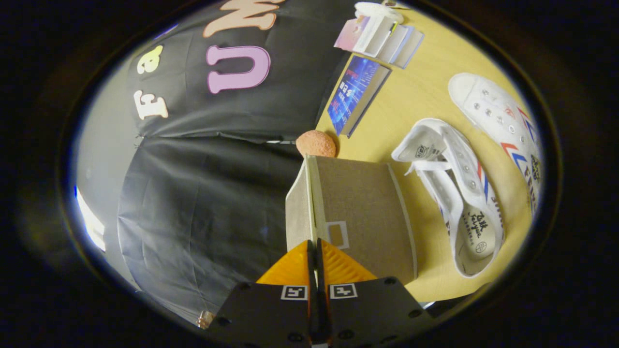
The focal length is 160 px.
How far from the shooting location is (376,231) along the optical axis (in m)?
0.186

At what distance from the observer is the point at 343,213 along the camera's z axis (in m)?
0.184

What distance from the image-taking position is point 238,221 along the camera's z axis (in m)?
0.621

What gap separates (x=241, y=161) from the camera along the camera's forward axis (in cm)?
77.4

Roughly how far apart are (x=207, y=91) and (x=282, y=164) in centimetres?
61.8

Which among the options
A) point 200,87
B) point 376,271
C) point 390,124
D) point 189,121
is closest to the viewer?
point 376,271

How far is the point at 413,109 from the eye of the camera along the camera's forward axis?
0.699 ft

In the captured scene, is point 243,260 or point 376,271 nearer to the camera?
point 376,271

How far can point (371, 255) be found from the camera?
0.542 ft

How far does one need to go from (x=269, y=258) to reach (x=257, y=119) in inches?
30.70

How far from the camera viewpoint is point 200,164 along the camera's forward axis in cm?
69.7

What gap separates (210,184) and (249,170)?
0.719 feet

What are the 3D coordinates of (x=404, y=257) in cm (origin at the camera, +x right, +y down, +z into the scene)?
(13.3, 13.1, 17.8)

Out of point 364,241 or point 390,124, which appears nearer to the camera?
point 364,241

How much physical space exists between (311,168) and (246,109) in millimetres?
713

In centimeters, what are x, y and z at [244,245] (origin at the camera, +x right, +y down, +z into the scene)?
(-29.0, 31.8, 57.5)

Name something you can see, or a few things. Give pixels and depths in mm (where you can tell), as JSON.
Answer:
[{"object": "pale label window", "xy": [337, 235]}, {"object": "storage box", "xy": [362, 212], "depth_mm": 194}]

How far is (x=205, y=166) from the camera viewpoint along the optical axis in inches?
27.68
